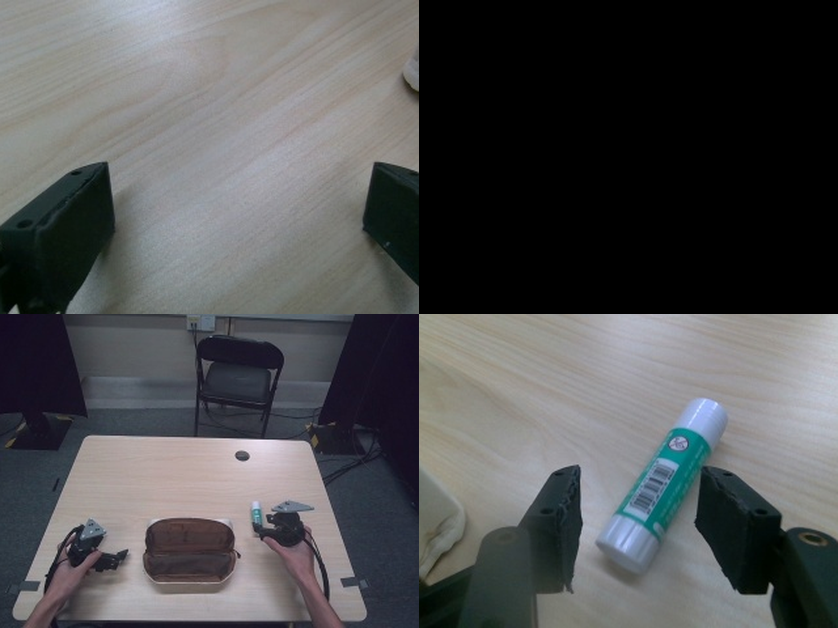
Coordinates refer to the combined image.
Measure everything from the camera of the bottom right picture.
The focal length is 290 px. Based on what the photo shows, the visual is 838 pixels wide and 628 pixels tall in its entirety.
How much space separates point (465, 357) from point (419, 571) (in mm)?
171

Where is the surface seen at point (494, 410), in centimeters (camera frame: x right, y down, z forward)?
(-9.3, -4.2, 19.3)

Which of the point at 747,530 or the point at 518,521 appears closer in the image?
the point at 747,530

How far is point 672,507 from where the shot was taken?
5.18 inches

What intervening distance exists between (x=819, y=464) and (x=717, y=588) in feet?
0.315

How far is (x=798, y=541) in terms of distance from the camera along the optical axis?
0.068 meters

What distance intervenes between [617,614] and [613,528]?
0.133 ft

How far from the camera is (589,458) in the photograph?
0.565 ft

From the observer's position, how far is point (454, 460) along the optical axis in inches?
6.72

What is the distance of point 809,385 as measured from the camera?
20.1 cm

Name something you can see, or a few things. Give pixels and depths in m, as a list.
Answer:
- white glue stick [663,481]: 0.133 m

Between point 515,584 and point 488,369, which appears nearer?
point 515,584

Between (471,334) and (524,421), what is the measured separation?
0.121 m

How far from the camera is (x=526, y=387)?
0.668 feet

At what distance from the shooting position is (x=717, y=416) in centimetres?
15.4

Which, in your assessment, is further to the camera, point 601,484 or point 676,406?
point 676,406

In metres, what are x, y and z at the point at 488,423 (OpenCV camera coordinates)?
(-0.094, -0.032, 0.186)

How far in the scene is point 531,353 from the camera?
224mm
